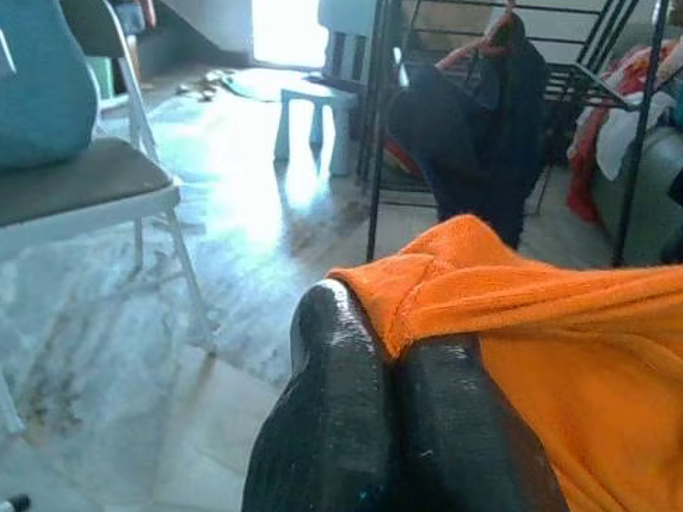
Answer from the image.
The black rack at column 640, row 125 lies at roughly 125 centimetres from the camera.
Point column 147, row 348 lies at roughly 123 centimetres from the camera.
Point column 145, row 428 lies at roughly 105 centimetres from the camera.
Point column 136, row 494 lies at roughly 93 centimetres from the camera.
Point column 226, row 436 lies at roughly 105 centimetres from the camera.
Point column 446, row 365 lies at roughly 7 centimetres from the camera.
